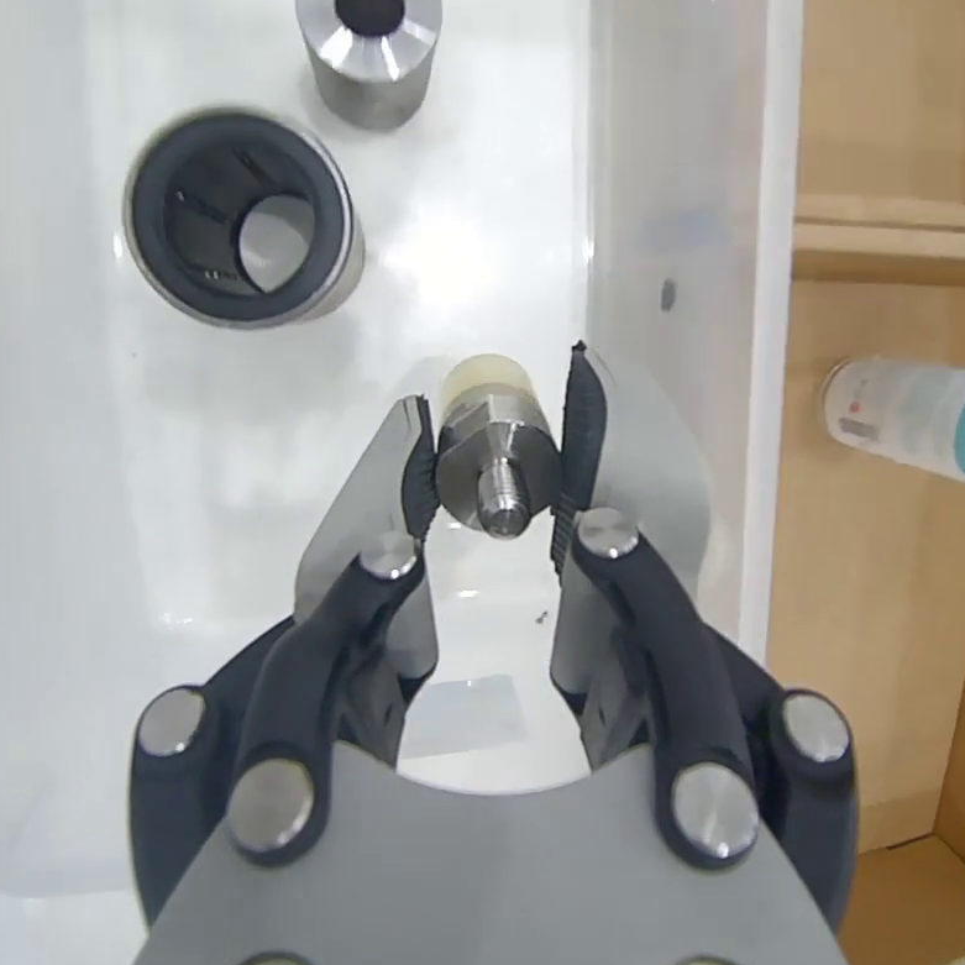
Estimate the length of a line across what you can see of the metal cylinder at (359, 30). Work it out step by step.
True size ~ 3.6 cm
Edges: (300, 30), (440, 30)
Size in pixels = 440 - 300 = 140 px
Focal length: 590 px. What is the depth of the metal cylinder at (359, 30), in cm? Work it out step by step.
Distance = focal length * true size / size in pixels = 590 * 3.6 / 140 = 15.2 cm
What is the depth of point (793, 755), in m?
0.066
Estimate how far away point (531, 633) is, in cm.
24.8
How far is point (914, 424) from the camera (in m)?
0.208
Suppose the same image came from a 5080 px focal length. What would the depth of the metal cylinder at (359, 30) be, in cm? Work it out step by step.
Distance = focal length * true size / size in pixels = 5080 * 3.6 / 140 = 130.6 cm
